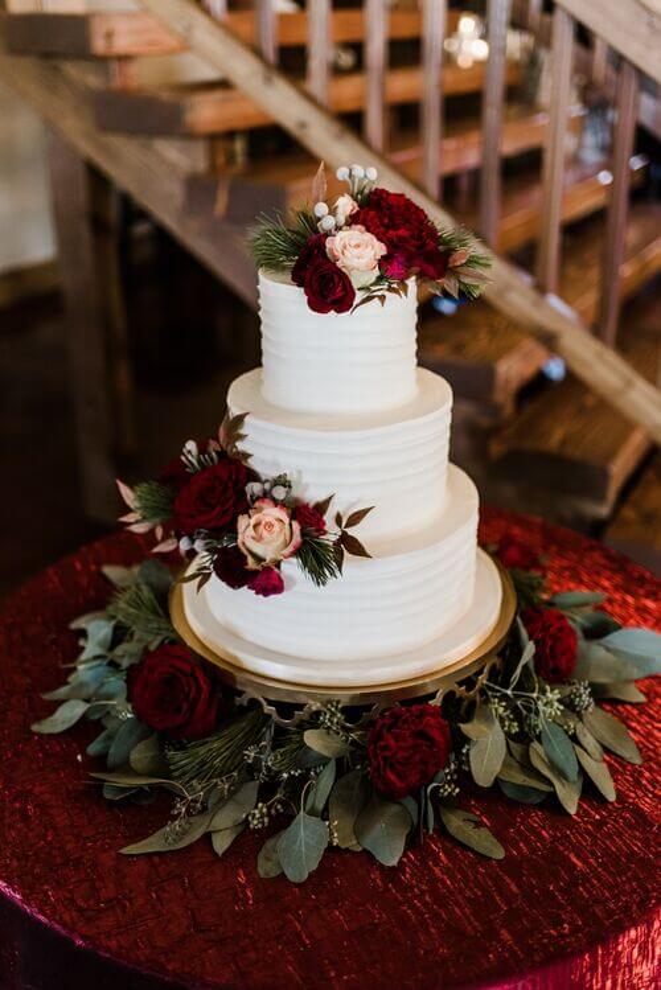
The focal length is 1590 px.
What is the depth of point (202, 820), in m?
1.42
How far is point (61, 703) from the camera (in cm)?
161.1
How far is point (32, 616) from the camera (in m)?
1.78
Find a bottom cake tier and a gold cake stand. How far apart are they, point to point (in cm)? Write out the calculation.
Bottom cake tier: at (361, 609), depth ≈ 148.0 cm
Gold cake stand: at (354, 693), depth ≈ 147.0 cm
Offset across the image ≈ 7.7 cm
Depth offset = 148.0 - 147.0 = 1.0 cm
Total distance = √(offset across the image² + depth offset²) = √(7.7² + 1.0²) = 7.8 cm
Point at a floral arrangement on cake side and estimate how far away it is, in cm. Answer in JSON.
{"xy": [237, 517], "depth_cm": 144.2}
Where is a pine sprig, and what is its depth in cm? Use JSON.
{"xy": [217, 751], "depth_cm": 147.2}
